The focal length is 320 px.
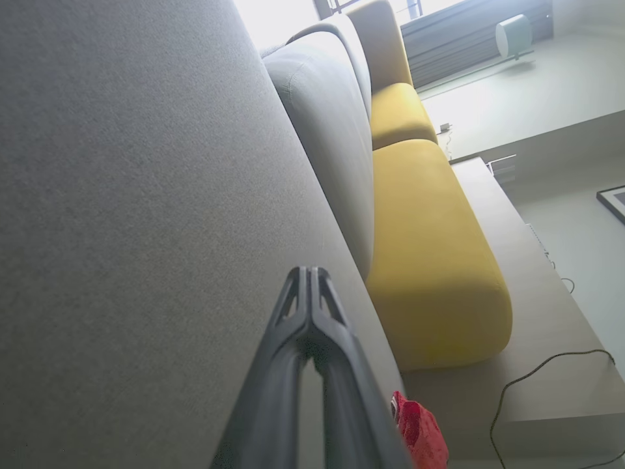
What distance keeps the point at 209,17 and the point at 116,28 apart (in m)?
0.135

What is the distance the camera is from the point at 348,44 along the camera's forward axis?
1.541 metres

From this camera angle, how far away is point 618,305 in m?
1.133

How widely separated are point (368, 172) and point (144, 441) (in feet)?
3.131

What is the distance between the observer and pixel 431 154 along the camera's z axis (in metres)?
1.357

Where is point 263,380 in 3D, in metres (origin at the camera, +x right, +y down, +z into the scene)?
(-0.010, 0.030, 0.065)

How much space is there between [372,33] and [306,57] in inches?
74.70

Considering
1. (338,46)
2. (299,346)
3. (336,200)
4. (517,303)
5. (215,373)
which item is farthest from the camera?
(338,46)

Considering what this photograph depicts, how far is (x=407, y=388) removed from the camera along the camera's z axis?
3.047ft

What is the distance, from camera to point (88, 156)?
149mm

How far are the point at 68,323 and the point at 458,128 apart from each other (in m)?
2.306

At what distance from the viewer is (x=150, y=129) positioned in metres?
0.187

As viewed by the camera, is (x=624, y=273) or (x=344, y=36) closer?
(x=624, y=273)

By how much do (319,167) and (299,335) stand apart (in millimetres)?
628

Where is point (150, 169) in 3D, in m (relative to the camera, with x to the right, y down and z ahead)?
(-0.095, -0.038, 0.180)

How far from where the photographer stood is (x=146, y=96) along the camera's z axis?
0.190 metres

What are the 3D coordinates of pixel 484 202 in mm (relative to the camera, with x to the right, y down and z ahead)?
(798, -151, 1480)

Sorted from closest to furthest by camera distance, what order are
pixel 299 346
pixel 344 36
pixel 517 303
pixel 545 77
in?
1. pixel 299 346
2. pixel 517 303
3. pixel 344 36
4. pixel 545 77

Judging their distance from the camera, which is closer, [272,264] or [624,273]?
[272,264]

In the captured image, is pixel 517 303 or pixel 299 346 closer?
pixel 299 346

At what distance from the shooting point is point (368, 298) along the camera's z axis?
0.589m

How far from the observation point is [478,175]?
5.430ft

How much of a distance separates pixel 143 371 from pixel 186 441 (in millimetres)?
51
